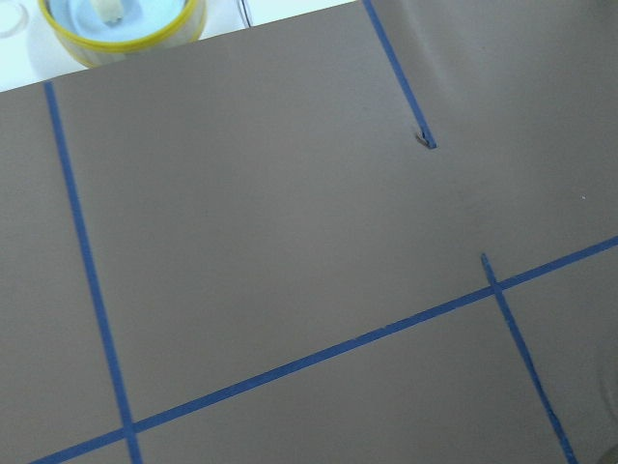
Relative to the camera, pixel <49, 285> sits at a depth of 0.46 m.
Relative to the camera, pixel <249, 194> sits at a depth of 0.50 m.
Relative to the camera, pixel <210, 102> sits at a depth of 0.52 m.
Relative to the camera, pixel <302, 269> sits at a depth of 0.48 m.
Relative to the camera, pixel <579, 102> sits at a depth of 0.56 m.
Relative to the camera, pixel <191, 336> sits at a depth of 0.46 m.
